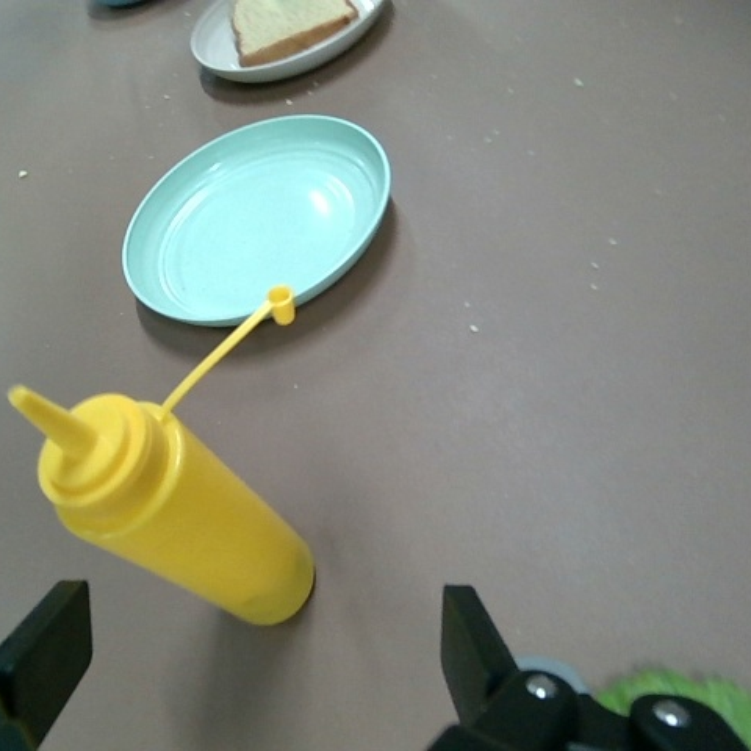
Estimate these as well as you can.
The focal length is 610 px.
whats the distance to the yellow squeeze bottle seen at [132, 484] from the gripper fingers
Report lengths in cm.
It measures 5.1 cm.
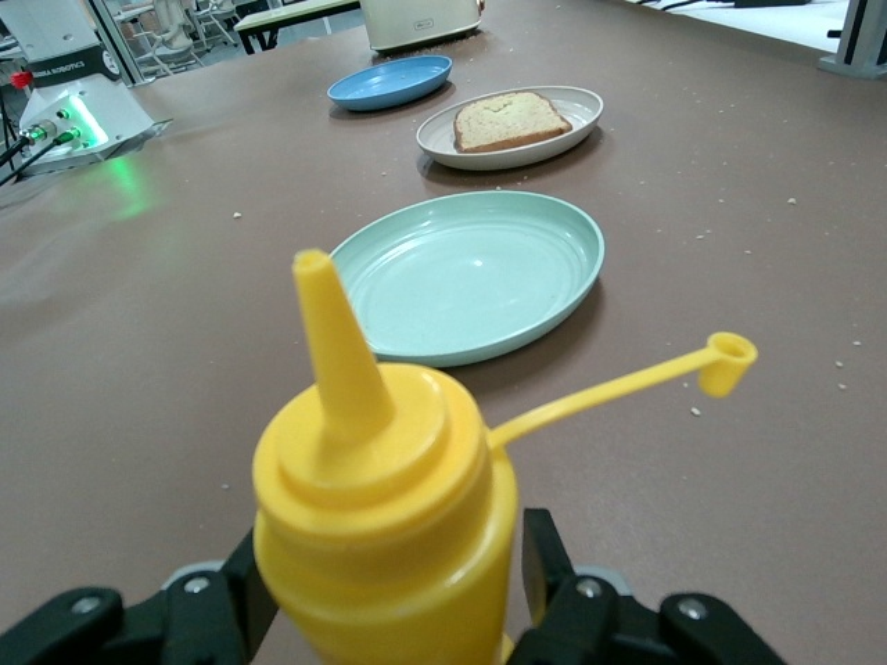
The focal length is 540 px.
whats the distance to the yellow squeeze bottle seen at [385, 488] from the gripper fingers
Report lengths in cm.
It measures 9.0 cm.
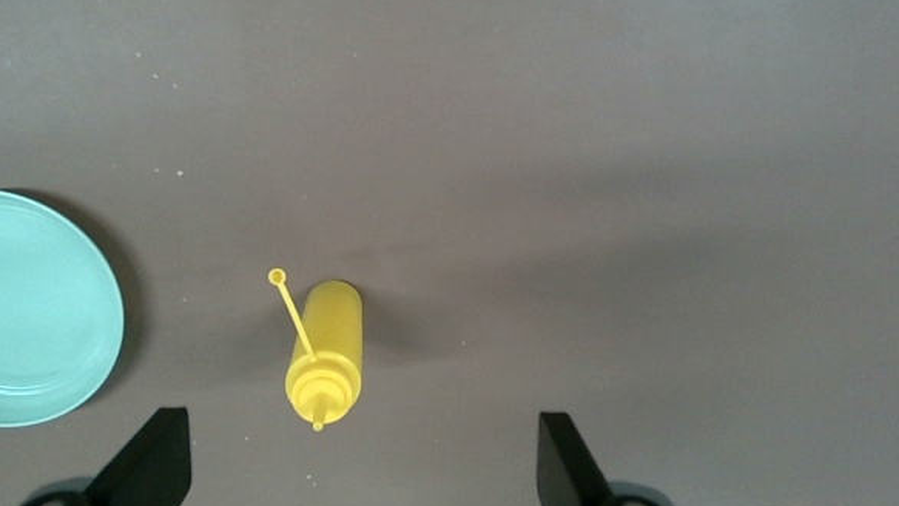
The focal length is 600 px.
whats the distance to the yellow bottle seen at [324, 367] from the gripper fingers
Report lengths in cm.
It measures 21.1 cm.
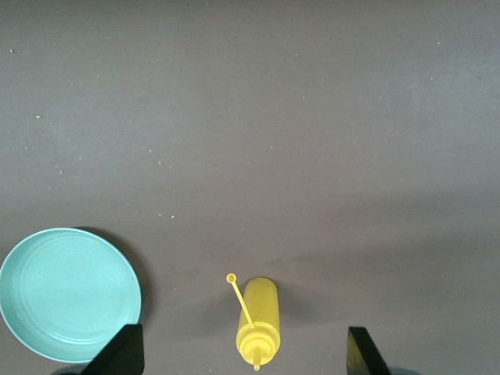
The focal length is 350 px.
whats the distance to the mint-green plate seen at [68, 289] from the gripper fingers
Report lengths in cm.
It measures 44.2 cm.
